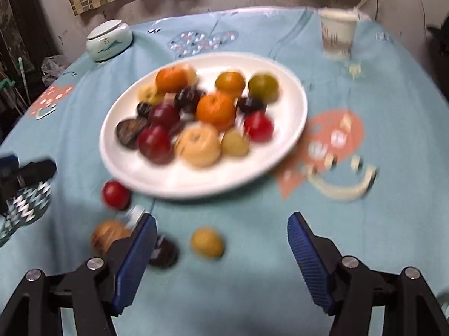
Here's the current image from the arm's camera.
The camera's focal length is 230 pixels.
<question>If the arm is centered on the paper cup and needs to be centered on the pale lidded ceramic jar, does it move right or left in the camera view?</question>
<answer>left</answer>
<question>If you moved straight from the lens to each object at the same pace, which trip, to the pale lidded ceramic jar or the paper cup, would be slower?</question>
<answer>the pale lidded ceramic jar</answer>
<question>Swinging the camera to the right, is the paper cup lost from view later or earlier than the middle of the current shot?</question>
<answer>later</answer>
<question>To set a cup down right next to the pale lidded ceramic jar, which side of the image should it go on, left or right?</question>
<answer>left</answer>
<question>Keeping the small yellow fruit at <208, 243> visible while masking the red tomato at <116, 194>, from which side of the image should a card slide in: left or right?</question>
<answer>left</answer>
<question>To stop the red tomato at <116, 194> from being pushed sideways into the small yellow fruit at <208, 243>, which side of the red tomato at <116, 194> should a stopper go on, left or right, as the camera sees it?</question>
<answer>right</answer>
